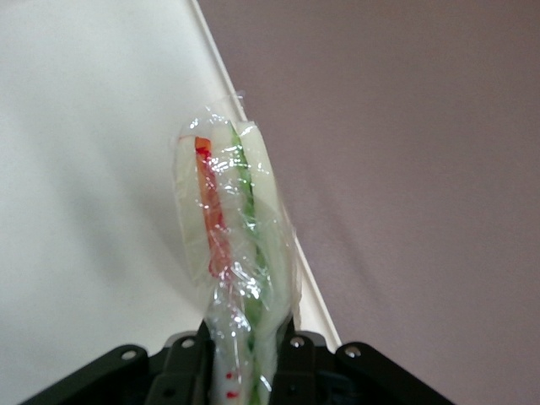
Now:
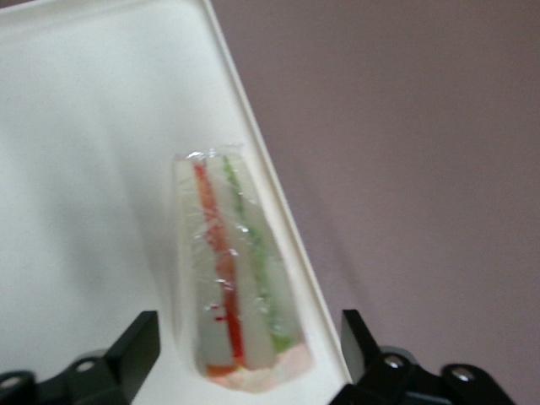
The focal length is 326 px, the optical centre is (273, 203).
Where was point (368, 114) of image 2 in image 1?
[346, 72]
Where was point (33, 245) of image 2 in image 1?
[23, 210]
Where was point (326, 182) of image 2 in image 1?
[306, 142]
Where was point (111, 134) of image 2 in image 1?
[92, 102]
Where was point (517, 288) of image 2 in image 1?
[499, 242]
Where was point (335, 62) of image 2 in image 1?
[312, 21]
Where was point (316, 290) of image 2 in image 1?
[298, 247]
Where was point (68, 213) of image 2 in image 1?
[55, 180]
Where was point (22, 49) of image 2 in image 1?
out of view
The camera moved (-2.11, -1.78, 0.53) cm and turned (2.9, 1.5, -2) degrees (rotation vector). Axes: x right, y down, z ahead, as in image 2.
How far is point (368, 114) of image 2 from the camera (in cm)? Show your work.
In image 1: (346, 72)
Lens distortion: small
Corrected for the turn = (346, 72) rotated by (-2.9, -1.5, 2) degrees = (340, 94)
Shift in x = 340 - 368 = -28 px
Pixels from centre = 340 - 273 = 67 px
Depth = (focal length · move right - pixels from centre · move ahead) / shift = (326 · (-2.11) - 67 · 0.53) / (-28) = (-687.86 - 35.51) / (-28) = -723.37 / (-28) = 25.8 cm
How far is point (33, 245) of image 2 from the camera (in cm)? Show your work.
In image 1: (23, 210)
Lens distortion: small
Corrected for the turn = (23, 210) rotated by (-2.9, -1.5, 2) degrees = (8, 218)
Shift in y = 218 - 245 = -27 px
Pixels from centre = 218 - 203 = 15 px
Depth = (focal length · move down - pixels from centre · move ahead) / shift = (326 · (-1.78) - 15 · 0.53) / (-27) = (-580.28 - 7.95) / (-27) = -588.23 / (-27) = 21.8 cm
